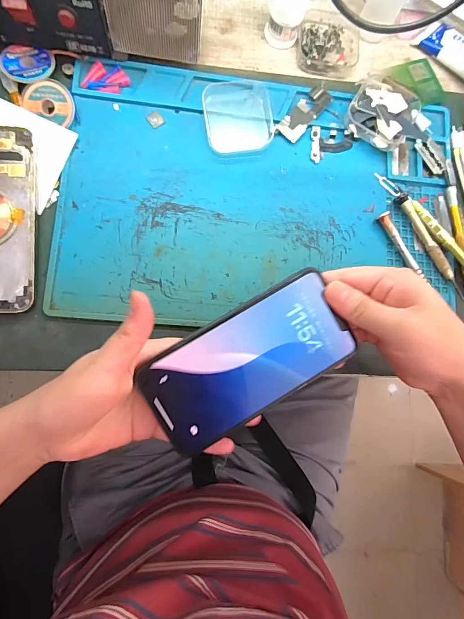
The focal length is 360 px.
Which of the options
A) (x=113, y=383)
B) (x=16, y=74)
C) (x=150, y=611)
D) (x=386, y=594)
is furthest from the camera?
(x=386, y=594)

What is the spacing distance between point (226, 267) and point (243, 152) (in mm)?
114

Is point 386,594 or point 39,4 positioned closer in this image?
point 39,4

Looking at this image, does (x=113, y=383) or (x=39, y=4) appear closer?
(x=113, y=383)

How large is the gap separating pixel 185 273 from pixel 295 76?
23.7 centimetres

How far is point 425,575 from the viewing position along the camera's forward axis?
3.292ft

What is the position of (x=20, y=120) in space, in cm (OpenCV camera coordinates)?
(-18.4, -16.4, 31.5)

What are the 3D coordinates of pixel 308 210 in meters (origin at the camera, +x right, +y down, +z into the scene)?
(0.074, -0.096, 0.346)

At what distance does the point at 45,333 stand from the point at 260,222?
215mm

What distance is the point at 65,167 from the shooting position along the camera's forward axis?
0.324m

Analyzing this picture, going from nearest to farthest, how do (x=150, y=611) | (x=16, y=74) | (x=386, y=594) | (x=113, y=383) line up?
1. (x=113, y=383)
2. (x=150, y=611)
3. (x=16, y=74)
4. (x=386, y=594)

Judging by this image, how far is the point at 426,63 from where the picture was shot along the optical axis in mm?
380

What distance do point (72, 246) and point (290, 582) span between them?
0.368 meters

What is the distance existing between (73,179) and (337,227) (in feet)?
0.817

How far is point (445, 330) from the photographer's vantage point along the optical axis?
230 mm

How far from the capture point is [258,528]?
1.228 feet

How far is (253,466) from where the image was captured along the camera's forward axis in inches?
20.55

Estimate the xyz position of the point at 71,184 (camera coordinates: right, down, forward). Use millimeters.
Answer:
(-144, -112, 323)

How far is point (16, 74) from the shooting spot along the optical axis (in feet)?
1.044

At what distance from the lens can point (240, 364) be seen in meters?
0.256

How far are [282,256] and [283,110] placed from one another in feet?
0.483

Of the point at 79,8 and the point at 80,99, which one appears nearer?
the point at 79,8

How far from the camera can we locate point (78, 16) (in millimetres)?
298
